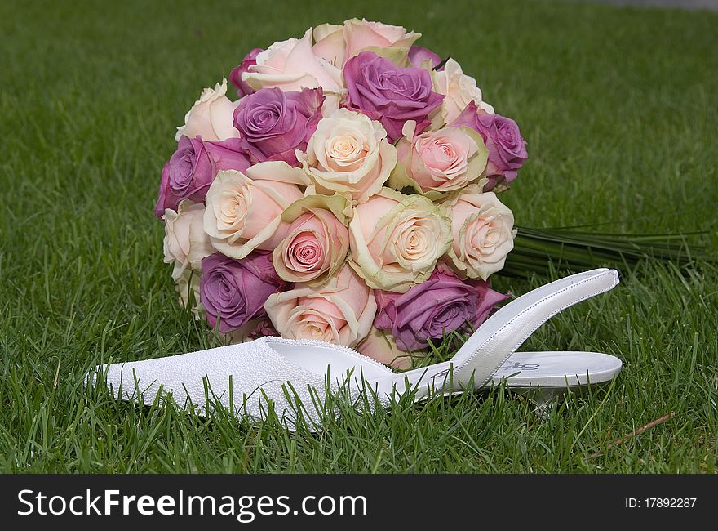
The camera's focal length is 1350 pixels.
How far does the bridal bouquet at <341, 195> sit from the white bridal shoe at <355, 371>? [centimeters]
That's roughly 9.2 centimeters.
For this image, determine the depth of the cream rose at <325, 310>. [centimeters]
About 70.4 centimeters.
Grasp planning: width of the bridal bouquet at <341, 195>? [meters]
Around 0.194 meters, I'd say.
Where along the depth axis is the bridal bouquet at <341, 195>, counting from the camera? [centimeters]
69.9 centimeters or so.
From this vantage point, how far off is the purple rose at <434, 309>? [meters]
Somewhere near 0.710 meters.
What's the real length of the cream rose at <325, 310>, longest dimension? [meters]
Around 0.057 meters long.
